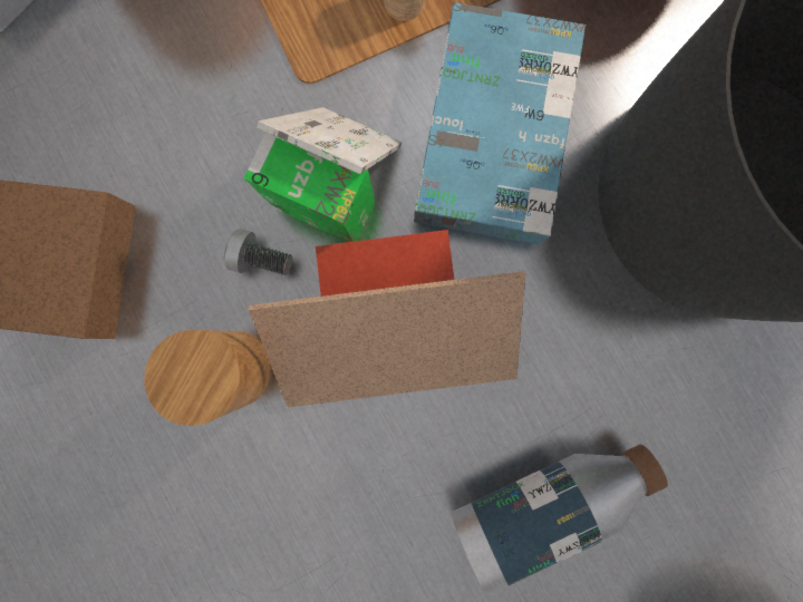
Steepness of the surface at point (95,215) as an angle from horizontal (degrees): 0°
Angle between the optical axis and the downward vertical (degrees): 4°
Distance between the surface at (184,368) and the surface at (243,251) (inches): 3.8 inches
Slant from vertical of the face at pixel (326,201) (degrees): 90°
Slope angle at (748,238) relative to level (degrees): 90°
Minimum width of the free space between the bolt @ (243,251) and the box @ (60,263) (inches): 3.1 inches
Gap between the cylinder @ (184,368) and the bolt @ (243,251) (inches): 1.6 inches
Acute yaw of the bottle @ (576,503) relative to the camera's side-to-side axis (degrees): 25°
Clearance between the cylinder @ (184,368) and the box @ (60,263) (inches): 2.5 inches
